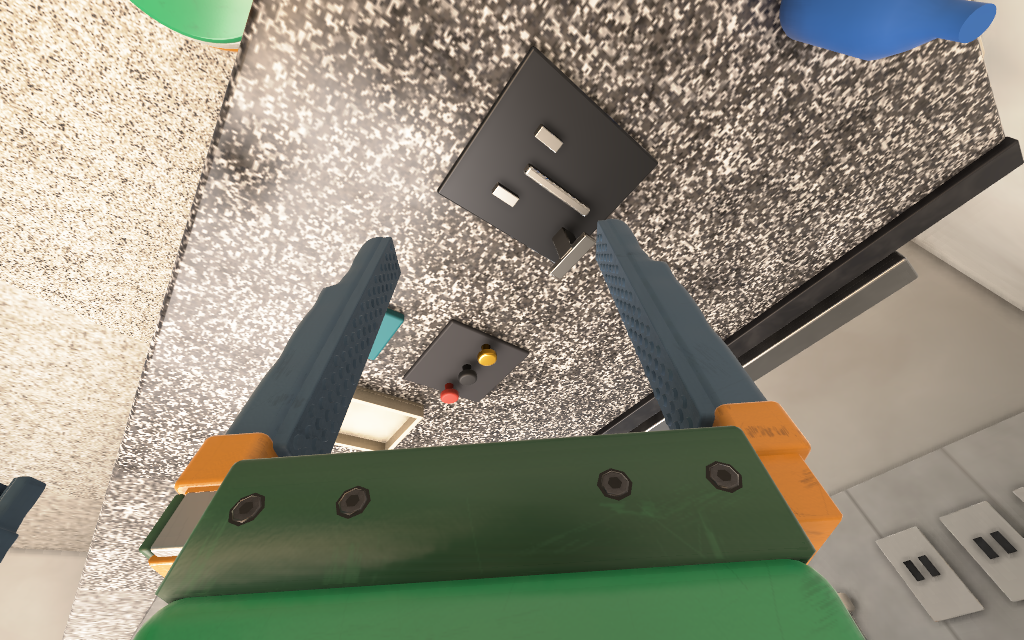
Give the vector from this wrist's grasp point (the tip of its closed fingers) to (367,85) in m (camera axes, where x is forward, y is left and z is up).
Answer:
(0.187, 0.119, 0.174)

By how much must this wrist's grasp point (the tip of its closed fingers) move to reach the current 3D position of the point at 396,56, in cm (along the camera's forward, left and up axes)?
(17.6, 9.1, 19.2)

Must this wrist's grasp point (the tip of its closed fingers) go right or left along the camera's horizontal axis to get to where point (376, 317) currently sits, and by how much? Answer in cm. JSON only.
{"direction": "left", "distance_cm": 3.9}

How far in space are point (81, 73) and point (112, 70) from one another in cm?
7.5

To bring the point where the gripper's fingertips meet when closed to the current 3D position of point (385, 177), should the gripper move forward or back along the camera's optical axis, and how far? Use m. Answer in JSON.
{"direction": "forward", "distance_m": 0.244}

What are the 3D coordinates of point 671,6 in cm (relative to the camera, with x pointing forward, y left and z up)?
(34.7, -13.6, 26.8)

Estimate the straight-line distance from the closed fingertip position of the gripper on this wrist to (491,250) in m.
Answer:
0.33

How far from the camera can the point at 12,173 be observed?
115.9cm

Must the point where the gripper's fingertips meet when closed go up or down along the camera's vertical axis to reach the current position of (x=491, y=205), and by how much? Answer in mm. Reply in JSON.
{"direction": "up", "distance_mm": 94}

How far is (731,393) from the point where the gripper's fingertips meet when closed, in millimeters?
107

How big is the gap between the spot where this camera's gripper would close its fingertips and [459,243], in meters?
0.32

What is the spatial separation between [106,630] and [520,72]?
182.5cm

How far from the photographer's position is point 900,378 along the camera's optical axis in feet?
4.61

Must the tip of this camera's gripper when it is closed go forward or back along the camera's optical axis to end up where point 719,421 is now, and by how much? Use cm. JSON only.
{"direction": "back", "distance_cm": 8.8}

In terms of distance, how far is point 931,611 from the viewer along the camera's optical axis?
1133mm

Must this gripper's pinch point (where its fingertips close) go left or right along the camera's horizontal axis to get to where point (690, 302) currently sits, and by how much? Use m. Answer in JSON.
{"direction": "right", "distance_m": 0.054}

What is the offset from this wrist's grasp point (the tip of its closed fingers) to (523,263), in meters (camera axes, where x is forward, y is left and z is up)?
(0.343, -0.021, 0.041)

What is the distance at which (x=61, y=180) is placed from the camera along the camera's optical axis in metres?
1.19

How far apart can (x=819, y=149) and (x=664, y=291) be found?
50.0cm

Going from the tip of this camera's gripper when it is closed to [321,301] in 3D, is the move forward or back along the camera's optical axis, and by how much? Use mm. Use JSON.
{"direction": "back", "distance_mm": 42}
